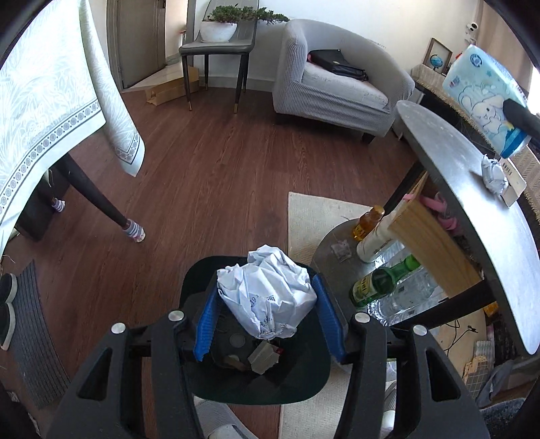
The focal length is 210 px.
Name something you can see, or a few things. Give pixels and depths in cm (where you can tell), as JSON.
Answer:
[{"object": "open black trash bin", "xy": [304, 382]}, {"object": "large crumpled white paper ball", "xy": [267, 290], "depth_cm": 9.8}]

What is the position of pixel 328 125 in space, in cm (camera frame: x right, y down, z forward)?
(39.6, -64.3, 120.4)

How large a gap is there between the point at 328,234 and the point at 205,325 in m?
0.510

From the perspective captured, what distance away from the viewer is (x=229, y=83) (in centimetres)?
134.9

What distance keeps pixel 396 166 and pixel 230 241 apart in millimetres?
1096

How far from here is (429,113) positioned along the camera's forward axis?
0.870 ft

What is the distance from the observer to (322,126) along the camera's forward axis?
3.849 ft

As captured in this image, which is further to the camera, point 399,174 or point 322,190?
point 399,174

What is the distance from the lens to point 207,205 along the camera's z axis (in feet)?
2.345

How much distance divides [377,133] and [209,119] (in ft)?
3.227

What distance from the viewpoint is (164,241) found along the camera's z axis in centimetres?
61.1

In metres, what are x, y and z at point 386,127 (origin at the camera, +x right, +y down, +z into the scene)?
(0.681, -0.555, 0.962)

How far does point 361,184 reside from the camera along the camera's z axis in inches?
35.69

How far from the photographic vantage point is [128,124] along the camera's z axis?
296 millimetres

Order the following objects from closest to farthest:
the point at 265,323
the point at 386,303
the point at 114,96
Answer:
1. the point at 265,323
2. the point at 114,96
3. the point at 386,303

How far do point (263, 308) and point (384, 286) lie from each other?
14.21 inches

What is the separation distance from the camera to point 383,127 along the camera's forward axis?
965 mm

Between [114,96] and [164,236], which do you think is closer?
[114,96]
